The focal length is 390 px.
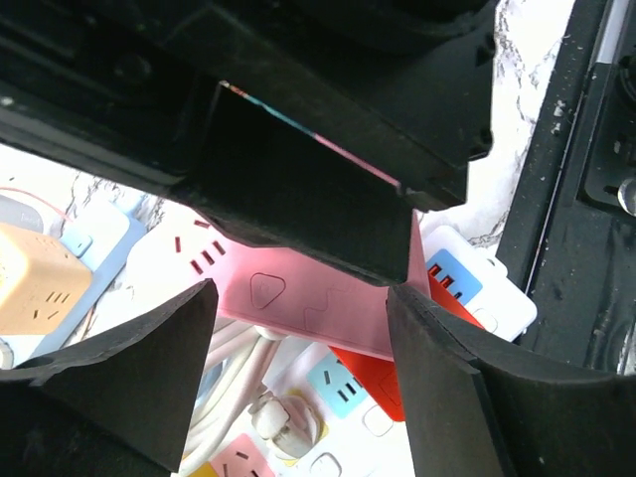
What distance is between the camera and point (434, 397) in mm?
95

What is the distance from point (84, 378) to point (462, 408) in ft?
0.232

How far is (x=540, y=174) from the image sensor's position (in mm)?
275

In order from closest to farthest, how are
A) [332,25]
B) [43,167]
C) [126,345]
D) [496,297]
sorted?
[332,25] < [126,345] < [496,297] < [43,167]

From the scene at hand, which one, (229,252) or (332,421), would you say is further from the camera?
(332,421)

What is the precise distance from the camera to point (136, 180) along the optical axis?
54mm

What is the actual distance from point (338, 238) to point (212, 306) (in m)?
0.090

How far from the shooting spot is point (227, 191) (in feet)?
0.197

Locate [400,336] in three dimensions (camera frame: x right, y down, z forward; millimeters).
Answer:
(27, 31, 129)

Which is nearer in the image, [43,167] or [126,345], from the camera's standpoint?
[126,345]

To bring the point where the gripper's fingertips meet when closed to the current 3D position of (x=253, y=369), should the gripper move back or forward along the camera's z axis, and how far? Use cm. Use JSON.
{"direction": "forward", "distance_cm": 5.9}

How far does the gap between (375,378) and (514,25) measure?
29.6 centimetres

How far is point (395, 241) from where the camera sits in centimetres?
8.5

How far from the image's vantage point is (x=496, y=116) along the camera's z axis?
0.952 ft

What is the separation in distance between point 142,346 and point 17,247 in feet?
0.684

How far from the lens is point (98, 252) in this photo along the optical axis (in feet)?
0.946

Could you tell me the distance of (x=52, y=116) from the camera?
1.67 inches

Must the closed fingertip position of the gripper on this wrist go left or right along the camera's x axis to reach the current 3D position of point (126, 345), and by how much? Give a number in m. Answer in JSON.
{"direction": "left", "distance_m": 0.036}

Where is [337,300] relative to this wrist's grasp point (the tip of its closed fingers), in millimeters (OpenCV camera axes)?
(13, 5, 10)

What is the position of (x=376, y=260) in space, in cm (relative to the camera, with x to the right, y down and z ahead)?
(1.1, 0.4, 8.0)

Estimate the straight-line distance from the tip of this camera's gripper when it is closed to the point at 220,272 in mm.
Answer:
42

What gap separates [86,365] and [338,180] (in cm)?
5.8

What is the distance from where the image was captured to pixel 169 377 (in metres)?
0.103

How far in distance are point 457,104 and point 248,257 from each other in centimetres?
12.4

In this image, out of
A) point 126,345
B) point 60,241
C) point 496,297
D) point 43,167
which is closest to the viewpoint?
point 126,345

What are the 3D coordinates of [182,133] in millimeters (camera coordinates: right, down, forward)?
(-18, -14, 51)
